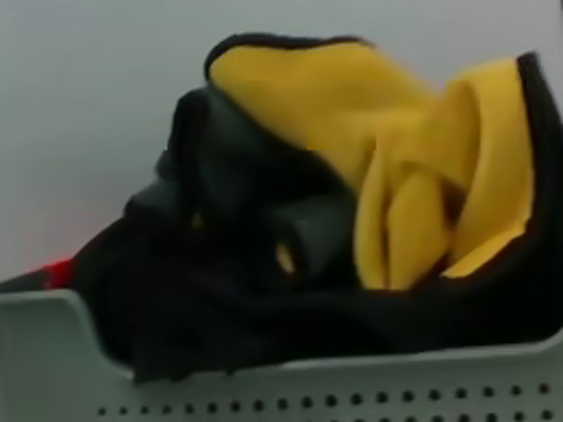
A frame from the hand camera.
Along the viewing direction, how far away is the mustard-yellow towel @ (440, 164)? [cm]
51.7 cm
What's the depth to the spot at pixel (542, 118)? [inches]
19.5 in
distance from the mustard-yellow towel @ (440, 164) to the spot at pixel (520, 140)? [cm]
3.4 cm
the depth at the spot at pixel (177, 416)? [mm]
536 mm
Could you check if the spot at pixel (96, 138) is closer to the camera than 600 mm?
no
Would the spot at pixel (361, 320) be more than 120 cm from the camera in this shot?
no
